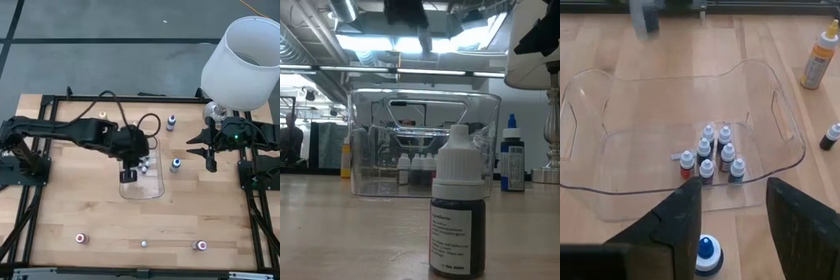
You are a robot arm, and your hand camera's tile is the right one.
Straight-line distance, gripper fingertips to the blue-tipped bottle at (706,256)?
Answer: Measured from the fingertips, the blue-tipped bottle at (706,256) is 5.6 in away.
